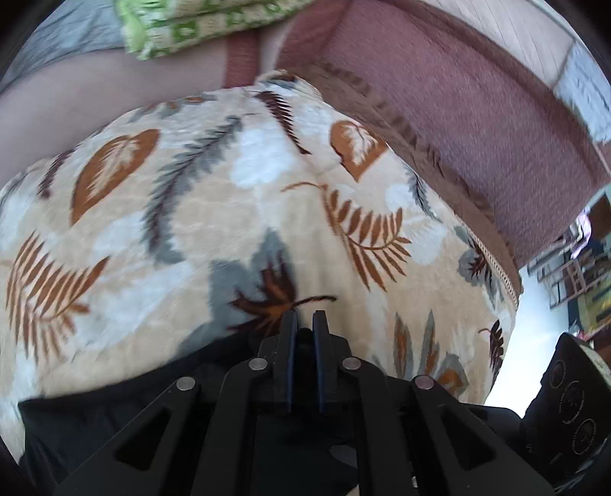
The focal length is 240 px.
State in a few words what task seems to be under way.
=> Handling dark fabric on a sofa
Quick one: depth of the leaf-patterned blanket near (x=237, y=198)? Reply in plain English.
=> In camera coordinates, the leaf-patterned blanket near (x=237, y=198) has a depth of 22.7 centimeters.
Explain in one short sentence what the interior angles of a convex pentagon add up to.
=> The interior angles of a convex pentagon add up to 540 degrees.
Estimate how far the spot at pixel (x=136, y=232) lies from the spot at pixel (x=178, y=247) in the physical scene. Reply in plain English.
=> The real-world distance between the spot at pixel (x=178, y=247) and the spot at pixel (x=136, y=232) is approximately 4.9 centimeters.
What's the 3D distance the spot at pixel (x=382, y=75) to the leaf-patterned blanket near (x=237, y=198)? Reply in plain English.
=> The distance from the spot at pixel (x=382, y=75) to the leaf-patterned blanket near (x=237, y=198) is 44.7 centimeters.
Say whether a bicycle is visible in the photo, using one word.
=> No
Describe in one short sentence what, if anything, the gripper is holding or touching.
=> The gripper's fingers appear to be touching a piece of black fabric.
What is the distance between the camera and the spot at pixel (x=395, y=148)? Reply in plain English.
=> The spot at pixel (x=395, y=148) sits 43.1 centimeters from the camera.
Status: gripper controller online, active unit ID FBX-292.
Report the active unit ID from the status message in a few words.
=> Unit ID FBX-292
